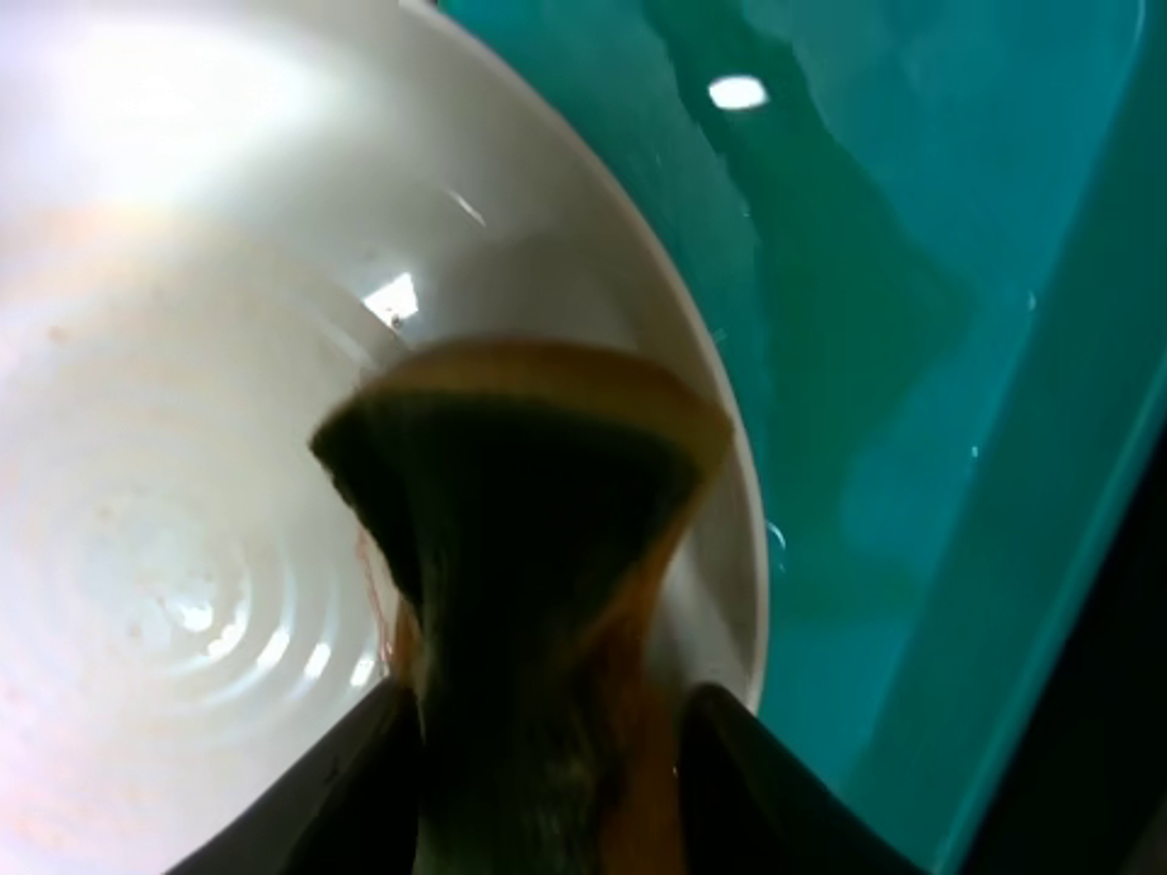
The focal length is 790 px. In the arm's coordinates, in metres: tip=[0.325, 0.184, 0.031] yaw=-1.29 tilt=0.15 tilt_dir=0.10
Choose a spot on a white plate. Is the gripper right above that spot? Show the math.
White plate: at (96, 438)
Going straight down, the gripper lands at: (545, 724)
Error right in the image ≈ -0.070 m
Error up in the image ≈ 0.025 m
Image right, in the arm's axes = (cos(yaw), sin(yaw)) = (cos(-1.29), sin(-1.29)) = (0.277, -0.961)
Image up, in the arm's axes = (-sin(yaw), cos(yaw)) = (0.961, 0.277)
Move = error right × image right + error up × image up = -0.070 × (0.277, -0.961) + 0.025 × (0.961, 0.277) = (0.005, 0.074) m
New position = tip + move = (0.325, 0.184) + (0.005, 0.074) = (0.330, 0.258) m
Length of the move = √(0.005² + 0.074²) = 0.074 m
Lined up (within 0.02 m)? 0.074 ≥ 0.02, so no
